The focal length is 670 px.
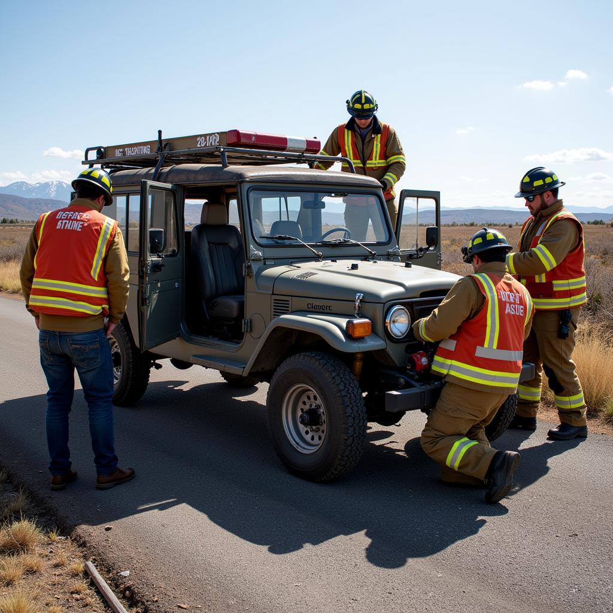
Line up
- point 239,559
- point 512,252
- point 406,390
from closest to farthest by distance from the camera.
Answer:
point 239,559 < point 406,390 < point 512,252

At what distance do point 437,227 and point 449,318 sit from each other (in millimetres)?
2566

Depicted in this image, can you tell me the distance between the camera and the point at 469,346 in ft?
14.8

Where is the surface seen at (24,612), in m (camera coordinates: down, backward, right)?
(1.43, -3.12, -1.32)

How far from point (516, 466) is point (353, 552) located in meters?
1.34

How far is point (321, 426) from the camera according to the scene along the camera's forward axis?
15.8 ft

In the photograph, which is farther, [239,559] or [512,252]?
[512,252]

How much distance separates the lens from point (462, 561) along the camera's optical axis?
12.0 feet

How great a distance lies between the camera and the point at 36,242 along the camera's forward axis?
4773mm

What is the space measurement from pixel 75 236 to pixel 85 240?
0.07m

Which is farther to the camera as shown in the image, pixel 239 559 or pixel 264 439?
pixel 264 439

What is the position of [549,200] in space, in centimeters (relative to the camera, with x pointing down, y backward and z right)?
(-94, -593, 216)

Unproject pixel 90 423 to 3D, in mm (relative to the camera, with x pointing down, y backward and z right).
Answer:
(829, -4719, -1528)

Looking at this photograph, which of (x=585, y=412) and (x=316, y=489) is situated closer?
(x=316, y=489)

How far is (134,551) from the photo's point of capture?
380 centimetres

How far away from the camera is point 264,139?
6.41m

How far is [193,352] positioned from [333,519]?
2498mm

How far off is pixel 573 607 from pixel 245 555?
1.73 metres

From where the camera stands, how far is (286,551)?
379cm

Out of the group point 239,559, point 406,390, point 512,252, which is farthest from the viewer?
point 512,252

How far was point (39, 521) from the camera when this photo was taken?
4.23 metres

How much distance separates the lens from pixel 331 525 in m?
4.12

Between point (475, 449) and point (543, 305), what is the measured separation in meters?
2.00
